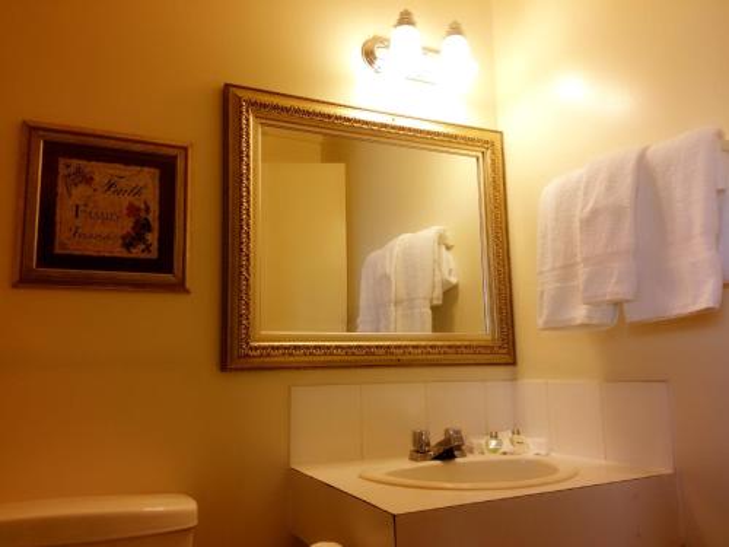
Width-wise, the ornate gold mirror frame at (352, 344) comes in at 0.8 meters.
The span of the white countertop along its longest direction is 0.9 meters.
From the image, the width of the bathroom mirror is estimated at 0.9 meters.
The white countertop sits 2.0 meters from the camera.
